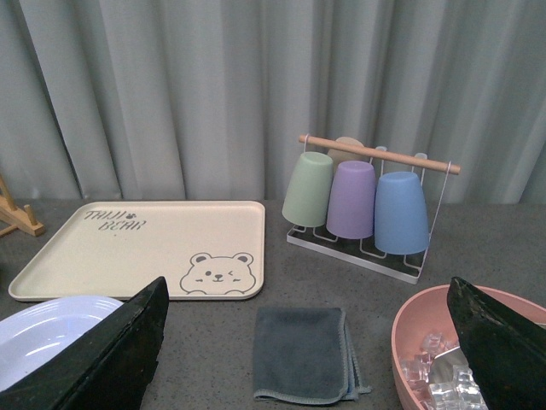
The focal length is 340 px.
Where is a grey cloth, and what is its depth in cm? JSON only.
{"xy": [305, 365], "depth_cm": 39.1}
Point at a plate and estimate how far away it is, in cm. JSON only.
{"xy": [38, 332], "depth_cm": 41.6}
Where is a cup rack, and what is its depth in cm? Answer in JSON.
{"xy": [361, 252], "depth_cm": 57.0}
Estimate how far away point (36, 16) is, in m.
0.544
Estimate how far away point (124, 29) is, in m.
0.562
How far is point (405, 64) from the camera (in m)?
0.632
